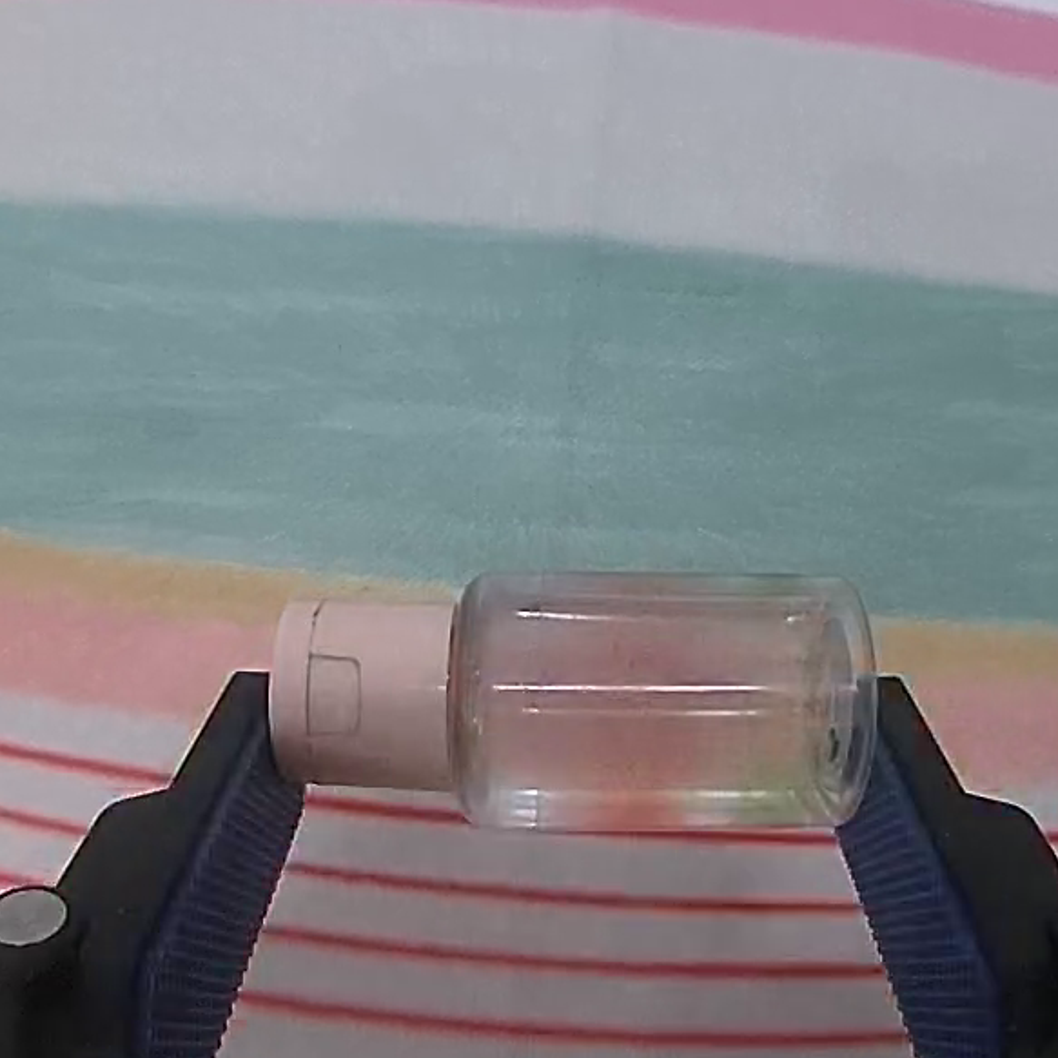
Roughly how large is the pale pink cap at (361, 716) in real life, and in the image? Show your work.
True size ≈ 1.9 cm
Edges: (360, 785), (363, 603)
Apparent size = √((363 - 360)² + (785 - 603)²) = 182 px
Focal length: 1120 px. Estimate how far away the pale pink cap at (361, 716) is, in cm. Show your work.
Depth = focal length · true size / apparent size = 1120 · 1.9 / 182 = 11.7 cm
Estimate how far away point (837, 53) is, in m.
0.292
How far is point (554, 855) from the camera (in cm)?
18.4
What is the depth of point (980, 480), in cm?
22.8
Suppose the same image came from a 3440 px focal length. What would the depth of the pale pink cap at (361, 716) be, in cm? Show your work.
Depth = focal length · true size / apparent size = 3440 · 1.9 / 182 = 35.9 cm
